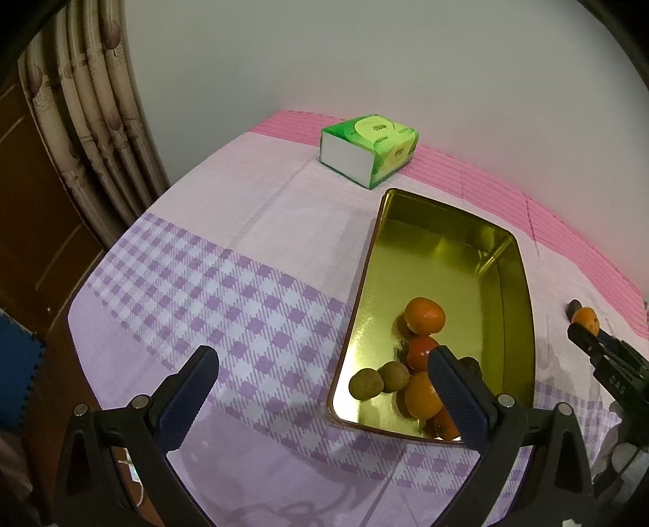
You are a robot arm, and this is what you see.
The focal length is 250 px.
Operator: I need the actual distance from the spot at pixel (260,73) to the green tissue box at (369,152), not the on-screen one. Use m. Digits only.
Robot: 0.400
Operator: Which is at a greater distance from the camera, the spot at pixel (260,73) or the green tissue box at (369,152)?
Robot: spot at pixel (260,73)
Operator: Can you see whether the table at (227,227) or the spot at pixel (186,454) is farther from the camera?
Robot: table at (227,227)
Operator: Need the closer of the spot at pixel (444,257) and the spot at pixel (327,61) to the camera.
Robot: spot at pixel (444,257)
